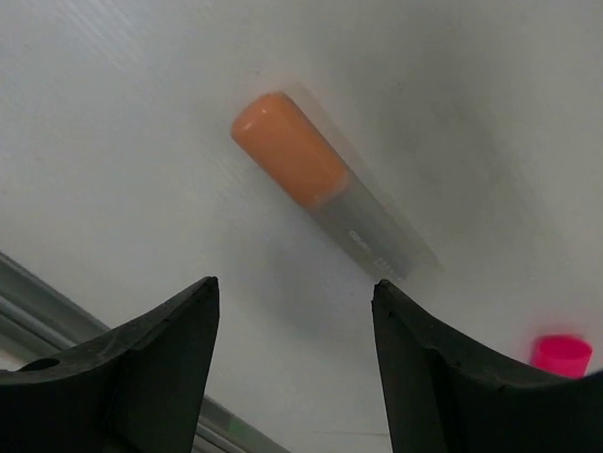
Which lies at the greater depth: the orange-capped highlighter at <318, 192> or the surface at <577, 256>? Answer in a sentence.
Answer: The surface at <577, 256> is the farther one.
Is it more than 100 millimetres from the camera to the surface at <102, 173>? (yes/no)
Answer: Yes.
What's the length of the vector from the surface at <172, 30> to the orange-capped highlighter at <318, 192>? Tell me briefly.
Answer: roughly 77 millimetres
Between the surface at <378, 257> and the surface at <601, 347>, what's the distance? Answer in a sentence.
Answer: It comes to 138 millimetres.
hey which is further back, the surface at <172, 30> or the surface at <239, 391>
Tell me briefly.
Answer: Looks like the surface at <239, 391>.
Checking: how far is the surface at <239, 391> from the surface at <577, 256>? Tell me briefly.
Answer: About 198 millimetres.
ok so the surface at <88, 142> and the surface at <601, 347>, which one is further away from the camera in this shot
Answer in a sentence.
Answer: That would be the surface at <601, 347>.
